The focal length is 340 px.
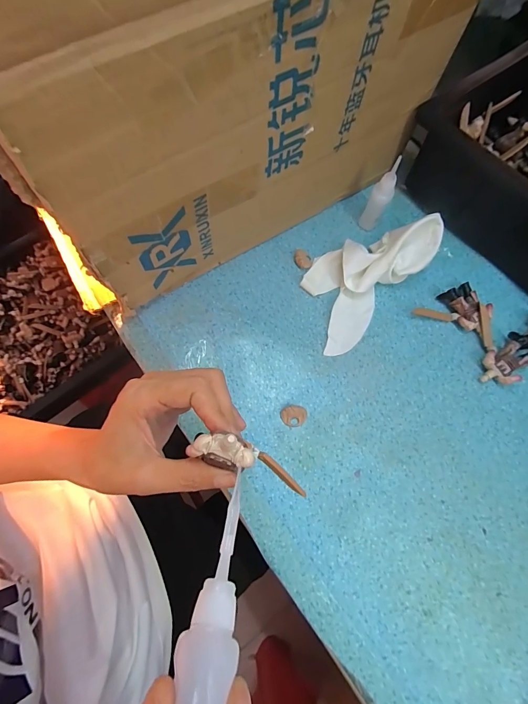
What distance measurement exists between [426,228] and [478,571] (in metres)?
0.32

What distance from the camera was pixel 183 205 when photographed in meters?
0.26

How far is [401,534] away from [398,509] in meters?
0.02

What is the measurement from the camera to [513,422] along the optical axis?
0.33 m

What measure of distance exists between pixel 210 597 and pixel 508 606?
29.6 cm

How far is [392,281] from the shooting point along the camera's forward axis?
0.37 m

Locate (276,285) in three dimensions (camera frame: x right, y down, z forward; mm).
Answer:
(14, -74, 378)

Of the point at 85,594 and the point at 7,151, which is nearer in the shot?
the point at 7,151

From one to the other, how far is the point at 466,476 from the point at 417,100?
0.36 m

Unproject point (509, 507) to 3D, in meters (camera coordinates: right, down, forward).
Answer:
(0.224, 0.141, 0.310)

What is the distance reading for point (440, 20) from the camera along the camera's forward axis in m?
0.26

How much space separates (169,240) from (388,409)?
258 mm

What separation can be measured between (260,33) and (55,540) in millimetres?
457

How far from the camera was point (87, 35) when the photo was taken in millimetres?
153

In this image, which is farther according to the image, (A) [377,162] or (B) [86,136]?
(A) [377,162]

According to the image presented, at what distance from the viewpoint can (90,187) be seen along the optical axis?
0.668 ft

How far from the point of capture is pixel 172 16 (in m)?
0.16

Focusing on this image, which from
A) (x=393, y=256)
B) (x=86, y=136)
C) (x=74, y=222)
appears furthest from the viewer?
(x=393, y=256)

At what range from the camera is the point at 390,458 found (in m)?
0.32

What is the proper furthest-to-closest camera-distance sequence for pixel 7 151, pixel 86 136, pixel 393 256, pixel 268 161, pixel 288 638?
pixel 288 638
pixel 393 256
pixel 268 161
pixel 86 136
pixel 7 151

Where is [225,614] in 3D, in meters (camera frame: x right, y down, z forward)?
(-0.014, 0.099, 0.129)

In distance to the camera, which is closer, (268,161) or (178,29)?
(178,29)

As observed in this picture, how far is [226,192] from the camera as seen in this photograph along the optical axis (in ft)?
0.94
